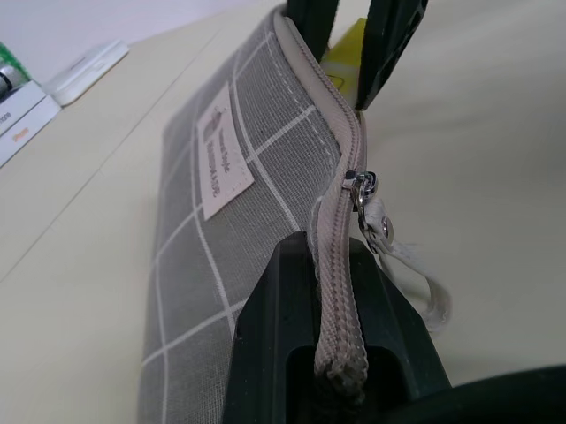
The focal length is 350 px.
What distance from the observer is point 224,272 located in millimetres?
125

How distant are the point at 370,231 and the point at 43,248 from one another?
0.887ft

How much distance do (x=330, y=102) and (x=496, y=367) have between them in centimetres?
9.4

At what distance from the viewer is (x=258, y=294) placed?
7.1cm

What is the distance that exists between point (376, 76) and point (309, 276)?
91 mm

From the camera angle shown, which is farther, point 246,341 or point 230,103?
point 230,103

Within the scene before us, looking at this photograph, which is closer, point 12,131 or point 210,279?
point 210,279

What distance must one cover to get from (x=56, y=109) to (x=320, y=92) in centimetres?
54.4

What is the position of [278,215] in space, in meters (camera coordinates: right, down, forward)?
(-0.002, 0.000, 0.112)

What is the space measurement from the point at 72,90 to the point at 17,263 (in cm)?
36.4

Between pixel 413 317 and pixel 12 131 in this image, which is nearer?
pixel 413 317

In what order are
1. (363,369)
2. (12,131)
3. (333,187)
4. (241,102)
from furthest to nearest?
1. (12,131)
2. (241,102)
3. (333,187)
4. (363,369)

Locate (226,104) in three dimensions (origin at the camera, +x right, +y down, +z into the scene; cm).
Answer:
(-2.5, -4.9, 15.5)

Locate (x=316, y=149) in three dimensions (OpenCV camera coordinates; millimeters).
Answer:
(10, -20, 106)

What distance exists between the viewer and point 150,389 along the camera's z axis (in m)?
0.13

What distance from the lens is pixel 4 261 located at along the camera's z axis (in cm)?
26.7

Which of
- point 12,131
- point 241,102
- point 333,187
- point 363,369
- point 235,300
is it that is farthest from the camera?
point 12,131

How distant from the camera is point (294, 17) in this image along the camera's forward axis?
5.34 inches

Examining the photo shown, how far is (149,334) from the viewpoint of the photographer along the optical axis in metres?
0.15

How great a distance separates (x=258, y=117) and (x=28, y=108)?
19.74 inches

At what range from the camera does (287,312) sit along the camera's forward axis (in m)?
0.06

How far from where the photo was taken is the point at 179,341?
0.424ft

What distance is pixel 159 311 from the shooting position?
0.15m
